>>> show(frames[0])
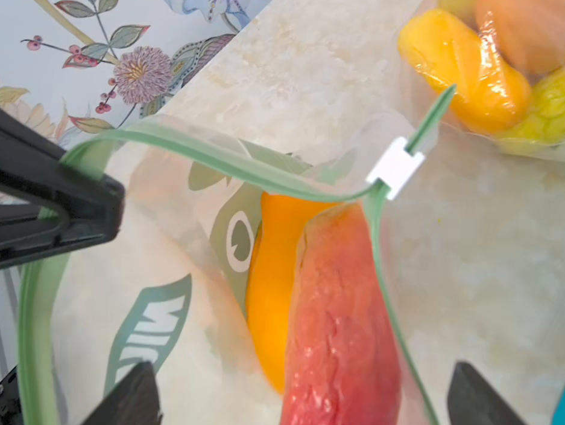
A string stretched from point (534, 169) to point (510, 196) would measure 1.2 inches.
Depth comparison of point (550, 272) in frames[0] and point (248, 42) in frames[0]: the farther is point (248, 42) in frames[0].
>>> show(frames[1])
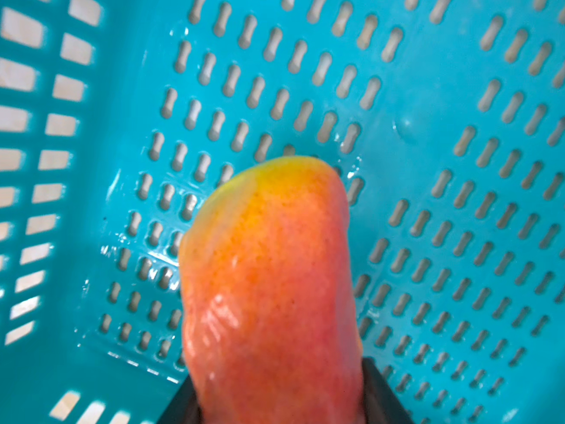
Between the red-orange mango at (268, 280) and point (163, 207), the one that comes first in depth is the red-orange mango at (268, 280).
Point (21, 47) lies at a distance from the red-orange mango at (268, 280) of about 3.5 inches.
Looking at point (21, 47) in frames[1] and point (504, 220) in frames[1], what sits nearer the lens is point (21, 47) in frames[1].
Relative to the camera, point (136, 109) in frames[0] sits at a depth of 25.0 inches.
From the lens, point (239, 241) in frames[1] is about 2.7 inches away.
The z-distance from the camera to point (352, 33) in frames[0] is 19.6 inches.
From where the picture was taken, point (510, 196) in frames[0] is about 13.2 inches away.
